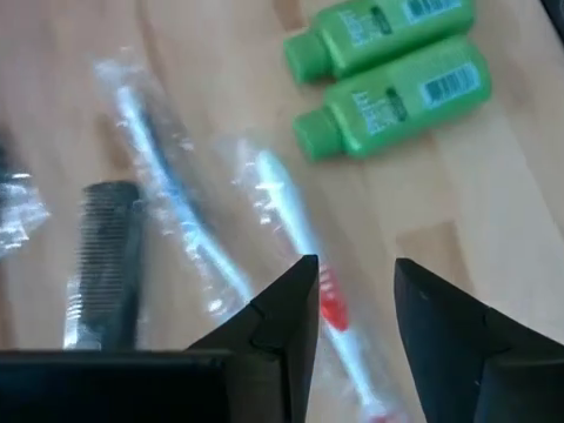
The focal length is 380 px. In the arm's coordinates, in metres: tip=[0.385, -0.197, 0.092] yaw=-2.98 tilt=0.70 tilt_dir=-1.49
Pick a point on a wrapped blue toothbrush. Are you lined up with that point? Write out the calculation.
Wrapped blue toothbrush: pixel (162, 176)
Where the gripper would land if lowered straight down: (333, 310)
Gap right in the image ~ -0.090 m
Gap up in the image ~ 0.068 m
Image right, in the arm's axes = (cos(yaw), sin(yaw)) = (cos(-2.98), sin(-2.98)) = (-0.987, -0.161)
Image up, in the arm's axes = (-sin(yaw), cos(yaw)) = (0.161, -0.987)
Move = gap right * image right + gap up * image up = -0.090 * (-0.987, -0.161) + 0.068 * (0.161, -0.987) = (0.100, -0.053) m
Target = tip + move = (0.385, -0.197) + (0.100, -0.053) = (0.485, -0.250) m
Length of the move = sqrt(0.100**2 + (-0.053)**2) = 0.113 m
Lined up (within 0.02 m)? 0.113 >= 0.02, so no
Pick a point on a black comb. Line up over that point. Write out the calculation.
Black comb: pixel (109, 264)
Where the gripper would land if lowered straight down: (333, 310)
Gap right in the image ~ -0.112 m
Gap up in the image ~ 0.021 m
Image right, in the arm's axes = (cos(yaw), sin(yaw)) = (cos(-2.98), sin(-2.98)) = (-0.987, -0.161)
Image up, in the arm's axes = (-sin(yaw), cos(yaw)) = (0.161, -0.987)
Move = gap right * image right + gap up * image up = -0.112 * (-0.987, -0.161) + 0.021 * (0.161, -0.987) = (0.114, -0.003) m
Target = tip + move = (0.385, -0.197) + (0.114, -0.003) = (0.499, -0.200) m
Length of the move = sqrt(0.114**2 + (-0.003)**2) = 0.114 m
Lined up already (within 0.02 m)? 0.114 >= 0.02, so no
